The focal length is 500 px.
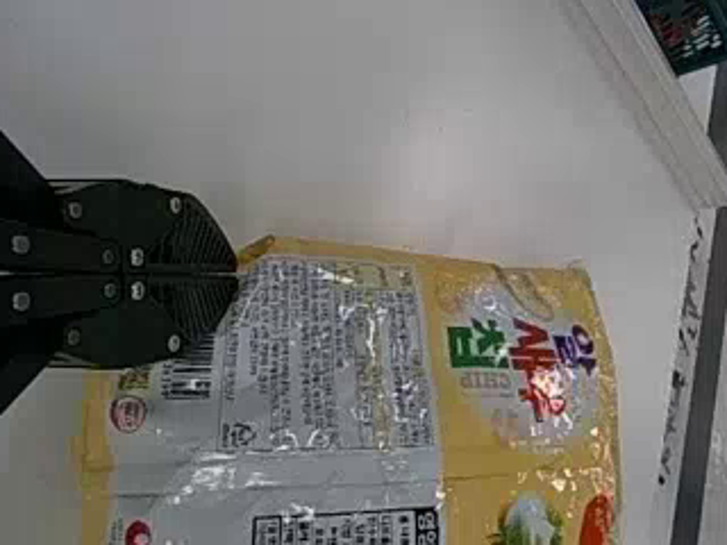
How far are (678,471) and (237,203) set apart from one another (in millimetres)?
2658

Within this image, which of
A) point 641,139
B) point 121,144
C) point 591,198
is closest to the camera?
point 121,144

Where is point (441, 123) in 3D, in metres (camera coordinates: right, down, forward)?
(0.049, -0.093, 0.303)

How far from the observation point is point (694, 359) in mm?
2328

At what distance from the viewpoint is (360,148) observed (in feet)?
0.876

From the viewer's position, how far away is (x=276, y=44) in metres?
0.240

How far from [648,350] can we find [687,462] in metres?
2.362

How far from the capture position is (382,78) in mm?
278

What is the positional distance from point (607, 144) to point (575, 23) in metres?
0.104

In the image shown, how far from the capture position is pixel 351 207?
0.262 m

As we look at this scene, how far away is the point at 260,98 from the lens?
0.234 m

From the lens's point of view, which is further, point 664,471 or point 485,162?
point 664,471

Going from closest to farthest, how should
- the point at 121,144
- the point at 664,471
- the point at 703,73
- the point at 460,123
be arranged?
the point at 121,144
the point at 460,123
the point at 703,73
the point at 664,471

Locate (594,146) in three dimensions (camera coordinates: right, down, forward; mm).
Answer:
(197, -108, 410)

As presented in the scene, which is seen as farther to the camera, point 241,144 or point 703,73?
point 703,73

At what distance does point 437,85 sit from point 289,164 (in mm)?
120

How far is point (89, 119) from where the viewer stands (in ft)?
0.633

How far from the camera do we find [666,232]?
48.6 cm

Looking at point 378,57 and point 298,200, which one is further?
point 378,57

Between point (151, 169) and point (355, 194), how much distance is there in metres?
0.101

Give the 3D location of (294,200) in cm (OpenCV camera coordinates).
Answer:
(-3.3, -3.5, 24.2)

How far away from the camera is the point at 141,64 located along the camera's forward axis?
20.4 cm

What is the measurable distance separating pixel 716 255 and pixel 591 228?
2753 mm
